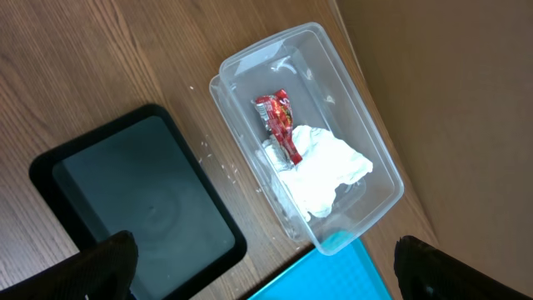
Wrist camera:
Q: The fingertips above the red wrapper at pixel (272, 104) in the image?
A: No.
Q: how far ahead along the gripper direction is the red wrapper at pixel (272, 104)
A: Roughly 38.2 centimetres.
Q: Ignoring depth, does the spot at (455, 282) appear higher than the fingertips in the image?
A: No.
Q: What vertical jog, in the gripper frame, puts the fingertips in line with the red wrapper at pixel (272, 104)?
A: 6.1 centimetres down.
